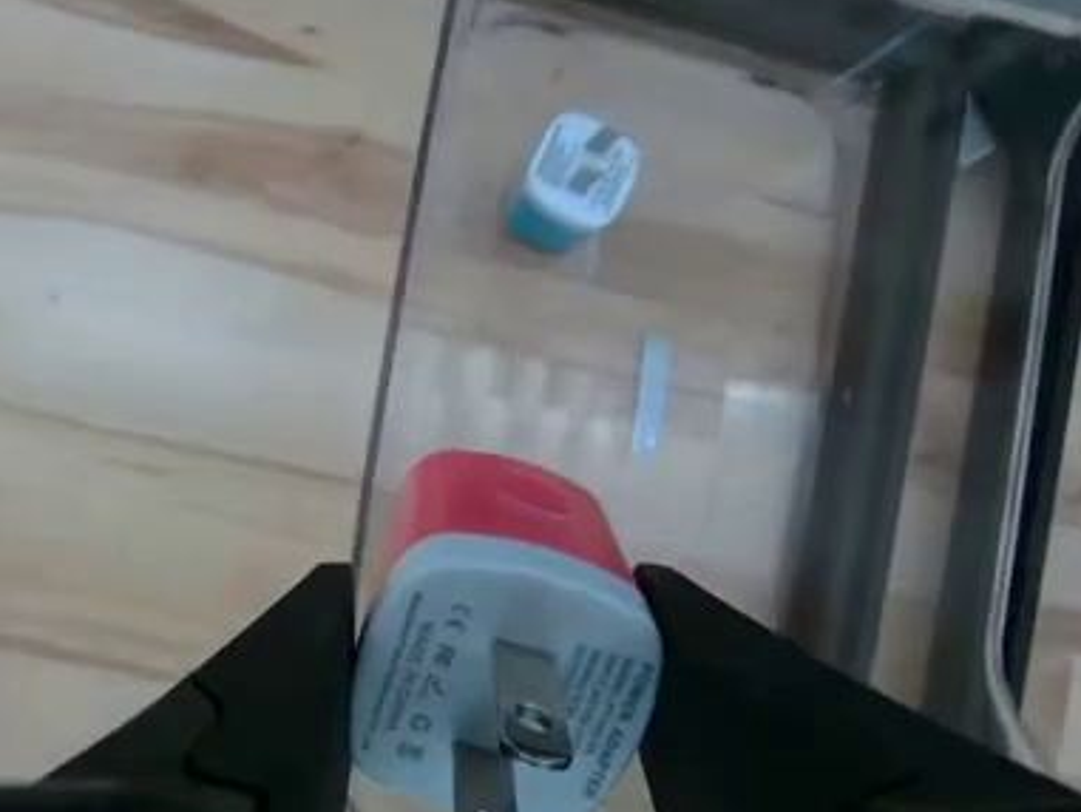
### Who's farther from the camera here, the small blue-and-white plug block at (585,160) or the red-and-white plug adapter at (509,657)?
the small blue-and-white plug block

### Can you tell whether the small blue-and-white plug block at (585,160) is broader than 1.7 cm? True or false?
true

### How far is the small blue-and-white plug block at (585,160) to the red-and-white plug adapter at (509,657)?
21 cm

